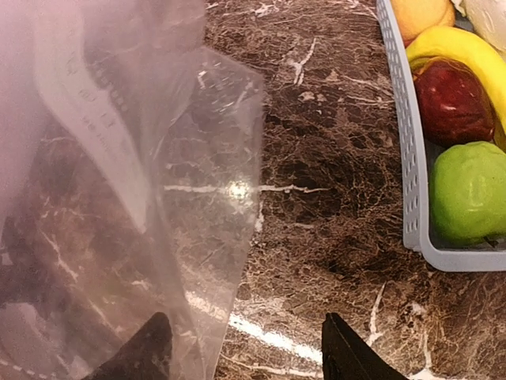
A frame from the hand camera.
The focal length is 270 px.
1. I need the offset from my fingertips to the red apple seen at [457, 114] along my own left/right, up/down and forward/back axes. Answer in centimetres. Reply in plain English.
The gripper-frame move from the fingertips to the red apple seen at [457, 114] is 15.1 centimeters to the right, 7.3 centimeters up and 9.5 centimeters forward.
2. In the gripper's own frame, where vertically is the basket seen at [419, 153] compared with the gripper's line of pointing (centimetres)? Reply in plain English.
Relative to where the jaws point in the wrist view, the basket is 4.8 centimeters up.
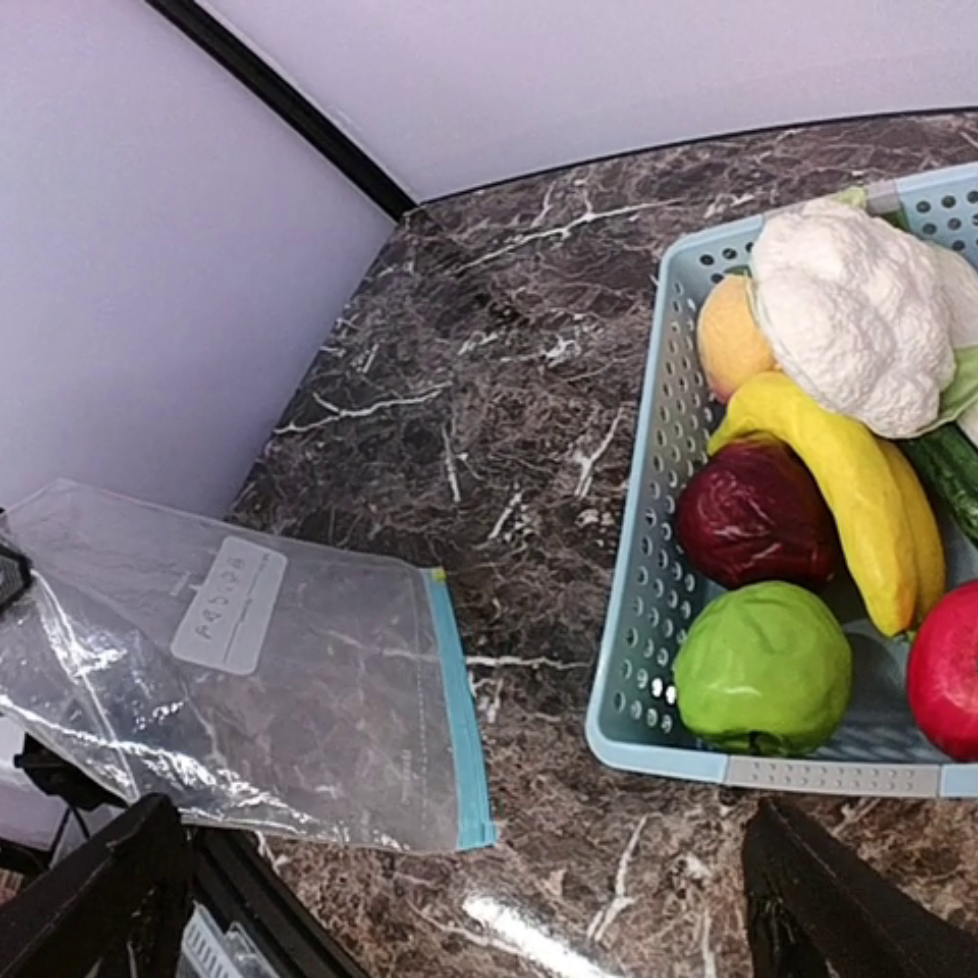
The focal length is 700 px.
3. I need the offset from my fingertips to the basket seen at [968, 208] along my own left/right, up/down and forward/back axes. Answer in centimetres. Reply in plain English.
The gripper-frame move from the fingertips to the basket seen at [968, 208] is 26.2 centimeters to the right, 10.0 centimeters up and 25.3 centimeters forward.
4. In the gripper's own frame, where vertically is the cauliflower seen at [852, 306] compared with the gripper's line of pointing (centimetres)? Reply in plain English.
Relative to where the jaws point in the wrist view, the cauliflower seen at [852, 306] is 5.0 centimeters up.
